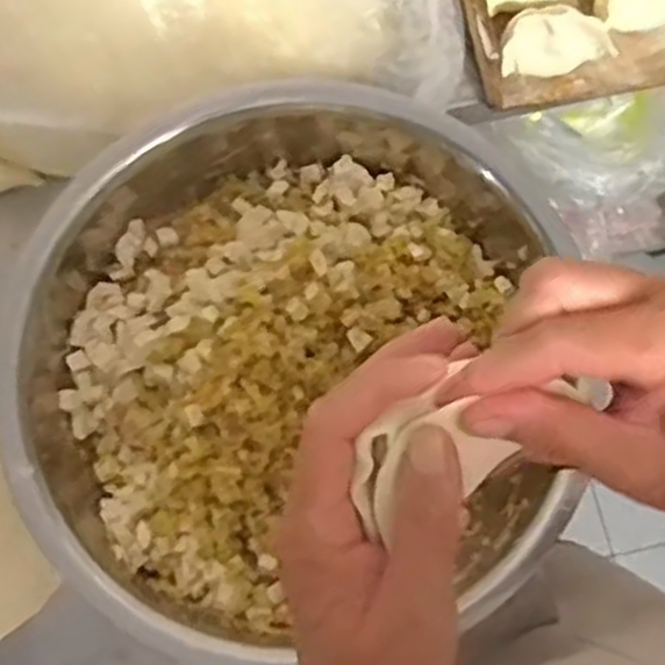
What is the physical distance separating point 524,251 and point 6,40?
390mm

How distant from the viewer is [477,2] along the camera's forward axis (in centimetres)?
70.5

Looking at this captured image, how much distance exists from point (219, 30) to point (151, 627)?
1.391ft

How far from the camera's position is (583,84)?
2.350ft

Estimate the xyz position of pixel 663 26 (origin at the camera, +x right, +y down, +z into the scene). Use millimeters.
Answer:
(273, -253, 721)

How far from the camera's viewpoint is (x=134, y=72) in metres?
0.67

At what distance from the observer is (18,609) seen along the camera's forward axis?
2.189 feet

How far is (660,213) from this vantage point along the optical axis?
1362mm

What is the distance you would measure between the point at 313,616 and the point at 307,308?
32.1 centimetres

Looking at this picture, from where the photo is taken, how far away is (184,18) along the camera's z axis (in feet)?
2.17

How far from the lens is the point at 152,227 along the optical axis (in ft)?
2.19

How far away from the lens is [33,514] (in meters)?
0.57

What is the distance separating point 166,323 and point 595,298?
0.38 metres

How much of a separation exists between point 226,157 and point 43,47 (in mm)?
149

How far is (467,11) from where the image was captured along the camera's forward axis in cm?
71.6

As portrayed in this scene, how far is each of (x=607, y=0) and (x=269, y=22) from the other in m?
0.27

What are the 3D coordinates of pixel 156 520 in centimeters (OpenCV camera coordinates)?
(-11.5, 12.1, 60.3)

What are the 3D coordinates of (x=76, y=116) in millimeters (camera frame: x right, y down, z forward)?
(-187, -159, 656)
